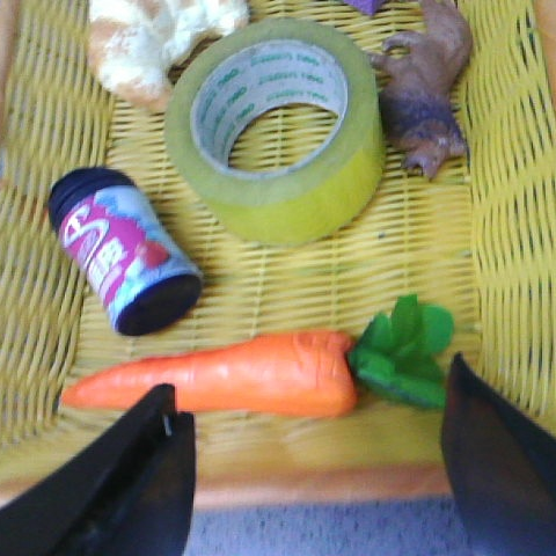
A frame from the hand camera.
(1) In the wrist view, how should the gripper be shifted to sit in line with the croissant located at (x=138, y=37)? No need to be exact.
Solution: left by 99 millimeters, up by 77 millimeters
(2) What advance is still needed to bring the fingertips level with the croissant located at (x=138, y=37)? No need to be exact.
Solution: 255 millimeters
(3) Tell me whether the jaws would still fall short of the can once pushed 300 millimeters along their axis.
Solution: no
